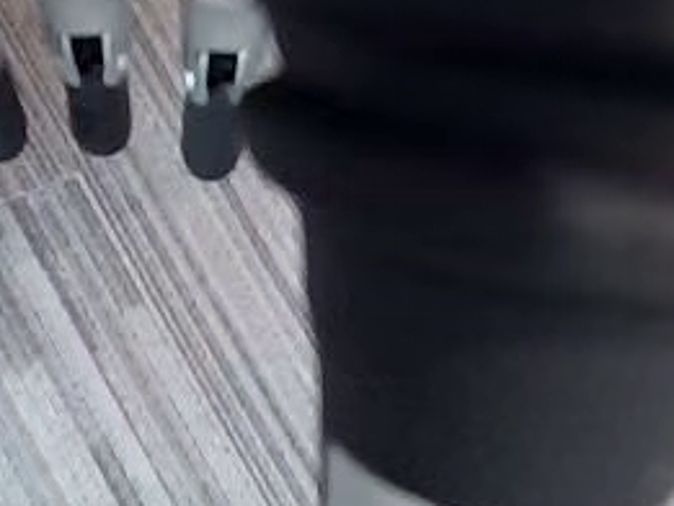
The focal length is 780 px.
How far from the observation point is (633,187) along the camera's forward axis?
0.176ft

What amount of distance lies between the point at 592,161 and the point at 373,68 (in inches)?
0.63

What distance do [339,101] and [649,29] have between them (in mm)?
21

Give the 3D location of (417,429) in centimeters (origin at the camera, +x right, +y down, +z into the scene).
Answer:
(0.6, 1.5, 6.5)

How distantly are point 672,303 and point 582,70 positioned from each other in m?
0.02

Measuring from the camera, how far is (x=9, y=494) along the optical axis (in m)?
0.48

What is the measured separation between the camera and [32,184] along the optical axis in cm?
55.7

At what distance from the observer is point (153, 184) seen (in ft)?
1.97

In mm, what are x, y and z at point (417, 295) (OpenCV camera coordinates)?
(6, 3, 60)

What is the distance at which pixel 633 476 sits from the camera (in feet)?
0.21

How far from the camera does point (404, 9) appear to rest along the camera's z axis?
0.05m

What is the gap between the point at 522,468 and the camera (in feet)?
0.21

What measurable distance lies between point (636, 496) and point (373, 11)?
0.141ft

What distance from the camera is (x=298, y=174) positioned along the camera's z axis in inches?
2.52

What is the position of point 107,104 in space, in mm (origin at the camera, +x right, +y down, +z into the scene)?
(-56, -36, 187)

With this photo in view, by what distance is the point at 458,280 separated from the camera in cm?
5.7
